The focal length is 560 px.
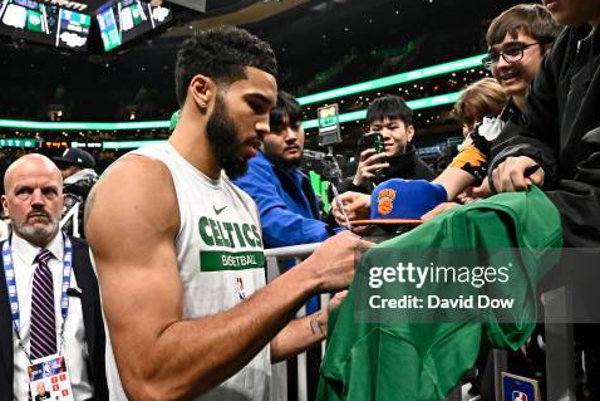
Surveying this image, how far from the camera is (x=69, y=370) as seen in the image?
218cm

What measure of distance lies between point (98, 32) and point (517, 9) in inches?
361

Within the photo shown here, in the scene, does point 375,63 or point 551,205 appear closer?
point 551,205

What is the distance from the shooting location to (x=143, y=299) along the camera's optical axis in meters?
1.17

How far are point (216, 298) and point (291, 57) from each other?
20638mm

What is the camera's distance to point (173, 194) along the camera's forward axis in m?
1.35

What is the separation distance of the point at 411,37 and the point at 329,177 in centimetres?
1726

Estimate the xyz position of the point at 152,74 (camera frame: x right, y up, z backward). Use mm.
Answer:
(-6700, 5699, -25274)

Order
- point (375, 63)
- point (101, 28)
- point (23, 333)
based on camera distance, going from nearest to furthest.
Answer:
point (23, 333), point (101, 28), point (375, 63)

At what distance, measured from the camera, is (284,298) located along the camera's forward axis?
1091 mm

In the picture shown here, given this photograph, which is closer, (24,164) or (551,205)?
(551,205)

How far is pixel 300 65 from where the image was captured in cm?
2150

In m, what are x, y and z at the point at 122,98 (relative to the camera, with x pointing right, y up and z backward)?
(-8.23, 4.71, -25.73)

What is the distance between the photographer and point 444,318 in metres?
0.91

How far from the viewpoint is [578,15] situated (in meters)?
1.15

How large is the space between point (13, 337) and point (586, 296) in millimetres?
1975

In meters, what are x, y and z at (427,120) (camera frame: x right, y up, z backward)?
(4.03, 2.54, -17.86)

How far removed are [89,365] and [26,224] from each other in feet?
2.19

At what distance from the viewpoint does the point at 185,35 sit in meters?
21.9

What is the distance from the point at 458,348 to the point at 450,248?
0.16 m

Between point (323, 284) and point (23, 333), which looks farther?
point (23, 333)

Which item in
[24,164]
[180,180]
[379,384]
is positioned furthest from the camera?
[24,164]

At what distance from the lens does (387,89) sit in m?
18.0
